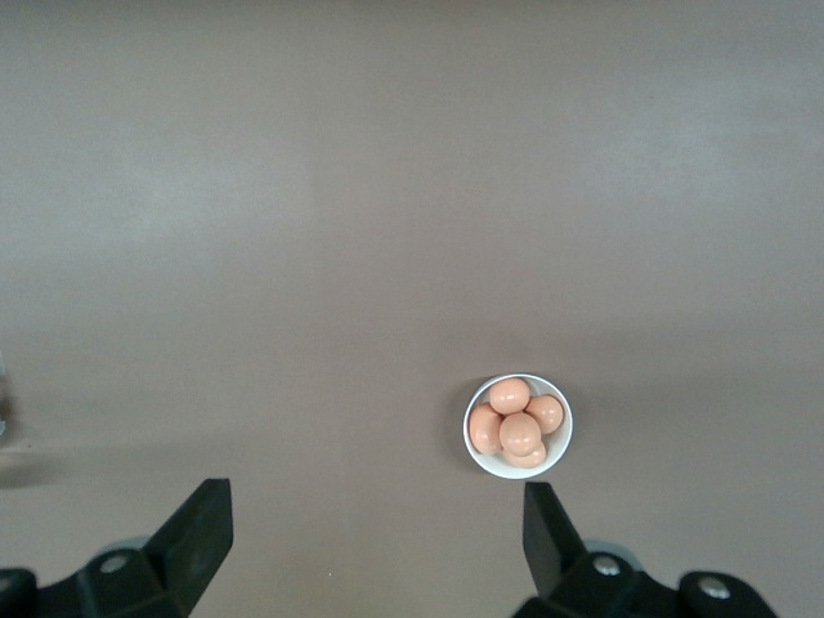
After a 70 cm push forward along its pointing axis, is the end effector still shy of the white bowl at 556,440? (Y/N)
N
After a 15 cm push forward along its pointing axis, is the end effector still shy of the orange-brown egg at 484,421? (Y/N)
Y
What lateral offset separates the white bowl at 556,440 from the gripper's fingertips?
right by 17.1 cm
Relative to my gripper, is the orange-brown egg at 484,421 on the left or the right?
right
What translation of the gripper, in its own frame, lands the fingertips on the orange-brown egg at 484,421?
right by 9.0 cm, down by 10.3 cm, forward by 36.7 cm
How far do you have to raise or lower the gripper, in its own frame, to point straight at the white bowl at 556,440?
down by 12.8 cm
